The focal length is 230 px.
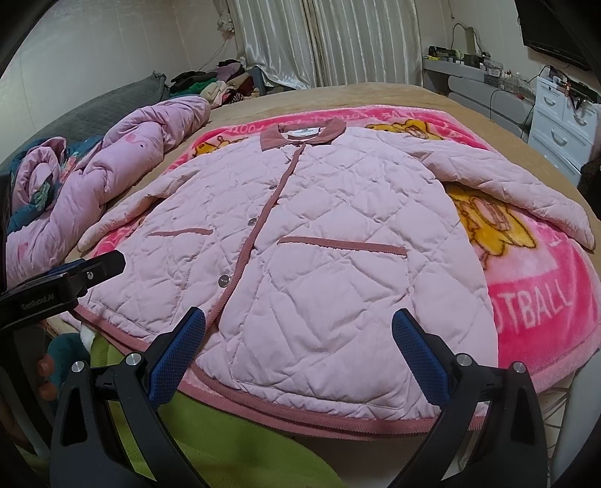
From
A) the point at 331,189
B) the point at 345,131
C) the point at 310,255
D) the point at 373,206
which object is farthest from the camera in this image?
the point at 345,131

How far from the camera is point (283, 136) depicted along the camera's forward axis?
0.61 m

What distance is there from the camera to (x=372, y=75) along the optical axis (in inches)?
84.10

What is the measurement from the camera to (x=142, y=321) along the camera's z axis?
0.658 ft

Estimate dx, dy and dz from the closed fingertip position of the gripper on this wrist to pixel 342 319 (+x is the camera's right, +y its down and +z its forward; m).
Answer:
(0.035, 0.024, 0.055)

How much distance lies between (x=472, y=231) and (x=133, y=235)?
1.869 ft

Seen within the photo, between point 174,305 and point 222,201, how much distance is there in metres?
0.21

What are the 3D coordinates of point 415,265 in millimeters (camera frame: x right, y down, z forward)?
(119, 19, 213)

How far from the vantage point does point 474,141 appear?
43.4 centimetres

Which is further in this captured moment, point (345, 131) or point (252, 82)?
point (252, 82)

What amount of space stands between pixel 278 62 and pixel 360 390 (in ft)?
9.91

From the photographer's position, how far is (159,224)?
36.7 cm

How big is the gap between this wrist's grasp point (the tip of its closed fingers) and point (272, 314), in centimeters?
7.6

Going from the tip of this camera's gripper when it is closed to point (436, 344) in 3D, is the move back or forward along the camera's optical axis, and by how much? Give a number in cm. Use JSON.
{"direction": "back", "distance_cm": 5.5}

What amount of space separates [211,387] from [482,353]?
24.1 cm

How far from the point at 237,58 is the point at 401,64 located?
79.48 inches

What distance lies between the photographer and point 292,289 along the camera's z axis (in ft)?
0.70

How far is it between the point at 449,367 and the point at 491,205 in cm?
36.9

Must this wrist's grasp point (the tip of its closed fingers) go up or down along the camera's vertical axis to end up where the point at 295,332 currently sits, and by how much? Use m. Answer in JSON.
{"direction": "down", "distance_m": 0.035}

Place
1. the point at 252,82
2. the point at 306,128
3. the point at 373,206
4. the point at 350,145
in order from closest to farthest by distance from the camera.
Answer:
1. the point at 373,206
2. the point at 350,145
3. the point at 306,128
4. the point at 252,82

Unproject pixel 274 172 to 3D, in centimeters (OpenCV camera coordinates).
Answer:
(-4.9, -14.6, 43.4)

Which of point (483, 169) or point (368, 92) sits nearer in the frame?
point (483, 169)

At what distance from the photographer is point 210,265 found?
0.848 feet

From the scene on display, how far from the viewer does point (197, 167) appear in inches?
21.31

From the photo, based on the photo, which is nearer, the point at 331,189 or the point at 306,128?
the point at 331,189

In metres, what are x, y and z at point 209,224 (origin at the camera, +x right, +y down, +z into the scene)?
(-0.132, -0.033, 0.322)

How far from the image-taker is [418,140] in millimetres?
424
